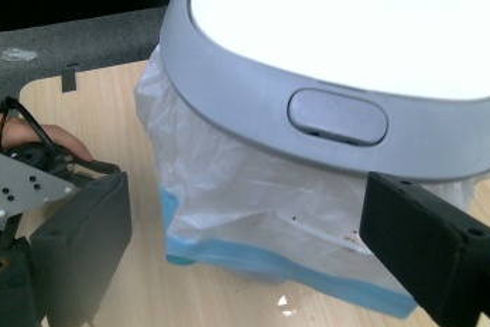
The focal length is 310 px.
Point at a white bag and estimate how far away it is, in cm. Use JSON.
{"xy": [252, 191], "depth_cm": 15.6}
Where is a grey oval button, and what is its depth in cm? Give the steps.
Position in the image: (338, 118)
Opposite edges: (288, 105), (386, 129)
Span in pixels = √((386 − 288)² + (129 − 105)²) = 101 px
Physical span ≈ 4.1 cm
Distance = focal length × physical span ÷ span in pixels = 310 × 4.1 ÷ 101 = 12.6 cm
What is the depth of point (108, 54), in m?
1.398
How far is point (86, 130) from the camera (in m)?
0.421
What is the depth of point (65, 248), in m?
0.063
